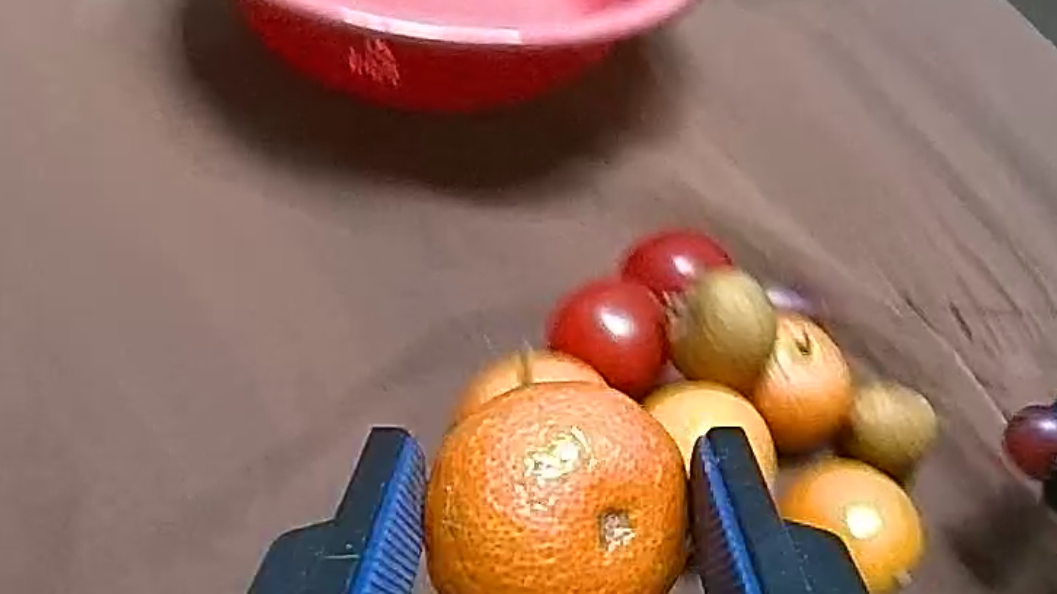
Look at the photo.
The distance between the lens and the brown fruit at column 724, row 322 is 20.9cm.
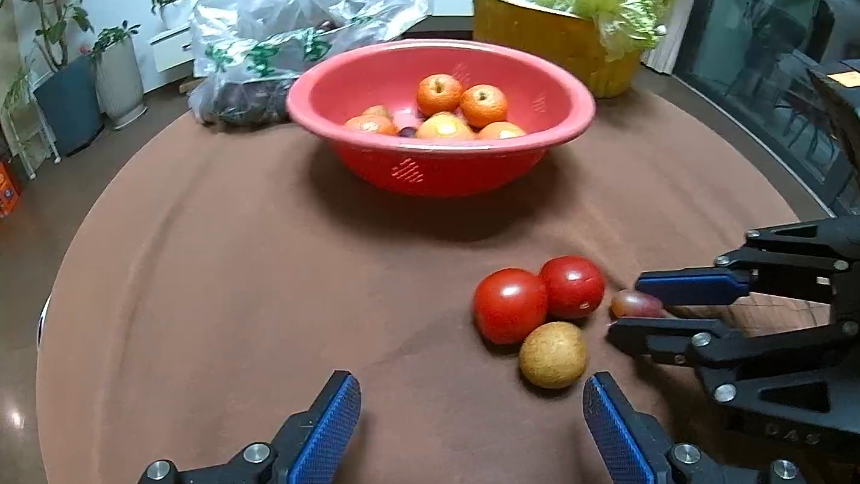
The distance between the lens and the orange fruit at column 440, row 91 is 26.6cm.
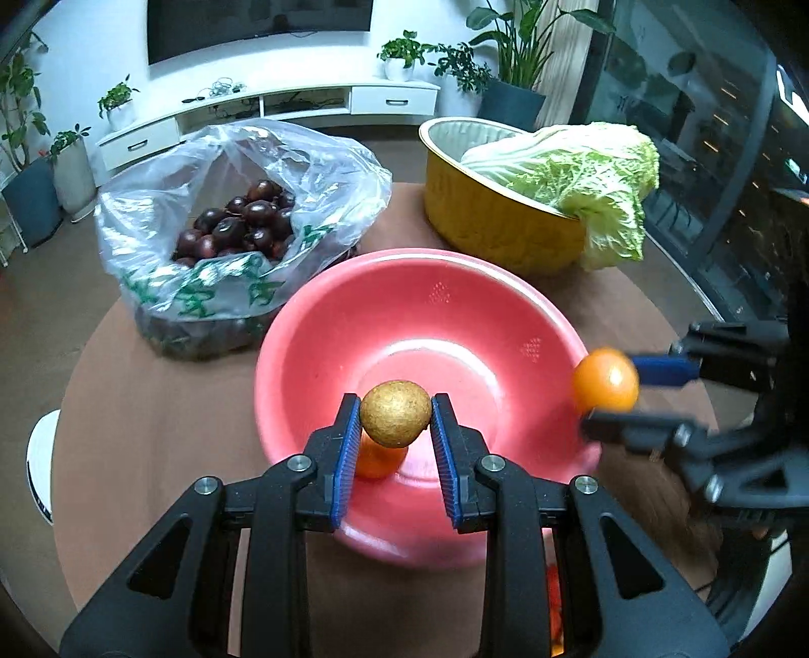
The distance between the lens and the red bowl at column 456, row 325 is 23.4cm.
